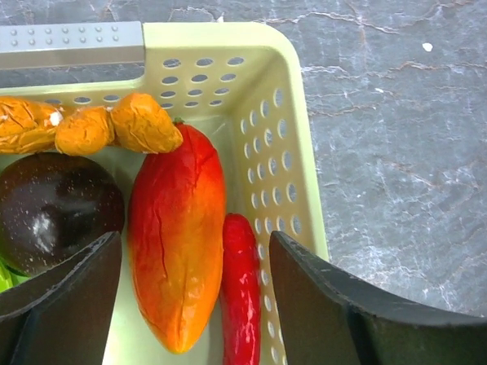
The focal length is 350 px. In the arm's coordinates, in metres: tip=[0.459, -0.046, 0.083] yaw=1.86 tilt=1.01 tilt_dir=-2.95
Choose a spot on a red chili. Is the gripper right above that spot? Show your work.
Red chili: pixel (241, 292)
Spot straight below the gripper: (191, 240)
Gap right in the picture ≈ 0.031 m
Gap up in the picture ≈ -0.029 m
Picture right, in the arm's axes = (cos(yaw), sin(yaw)) = (cos(1.86), sin(1.86)) = (-0.285, 0.958)
Picture up, in the arm's axes = (-sin(yaw), cos(yaw)) = (-0.958, -0.285)
Move = gap right × picture right + gap up × picture up = 0.031 × (-0.285, 0.958) + (-0.029) × (-0.958, -0.285) = (0.019, 0.038) m
Goal = tip + move = (0.459, -0.046) + (0.019, 0.038) = (0.478, -0.008) m
Length of the move = √(0.019² + 0.038²) = 0.042 m
Lined up (within 0.02 m)? 0.042 ≥ 0.02, so no
